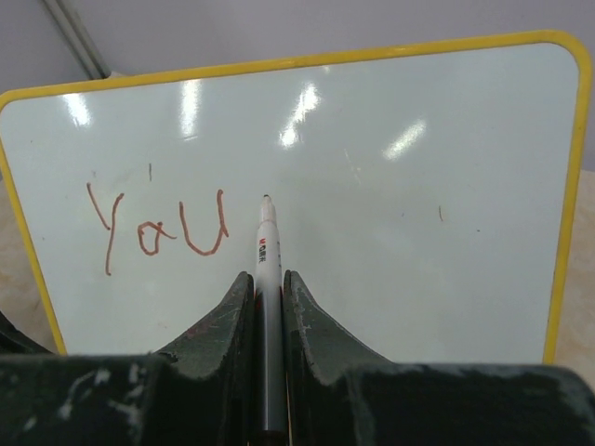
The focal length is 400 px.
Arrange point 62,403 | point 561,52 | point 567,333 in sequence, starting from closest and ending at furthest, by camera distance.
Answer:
point 62,403 → point 561,52 → point 567,333

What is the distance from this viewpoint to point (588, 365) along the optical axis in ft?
1.126

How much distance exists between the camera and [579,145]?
21.7cm

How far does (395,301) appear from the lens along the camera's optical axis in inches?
10.22

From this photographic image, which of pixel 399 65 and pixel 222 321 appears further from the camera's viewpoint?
pixel 399 65

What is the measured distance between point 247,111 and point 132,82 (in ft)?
0.231

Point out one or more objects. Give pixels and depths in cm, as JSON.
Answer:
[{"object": "marker", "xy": [265, 243], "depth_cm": 15.8}, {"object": "whiteboard", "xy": [409, 232], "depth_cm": 24.4}]

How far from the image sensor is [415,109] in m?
0.221

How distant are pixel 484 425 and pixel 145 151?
0.247 metres

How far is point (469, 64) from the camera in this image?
0.692 ft

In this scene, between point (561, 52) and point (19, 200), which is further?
point (19, 200)

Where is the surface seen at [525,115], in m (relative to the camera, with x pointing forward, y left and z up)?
(0.216, -0.121, 0.057)

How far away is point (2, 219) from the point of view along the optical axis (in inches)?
20.68

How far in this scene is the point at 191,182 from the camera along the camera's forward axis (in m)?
0.248

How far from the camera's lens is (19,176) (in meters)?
0.258

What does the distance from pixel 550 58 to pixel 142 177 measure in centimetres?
23.6

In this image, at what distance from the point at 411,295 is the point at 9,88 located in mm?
663

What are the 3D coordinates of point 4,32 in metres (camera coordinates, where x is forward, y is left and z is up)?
(0.565, 0.428, 0.279)
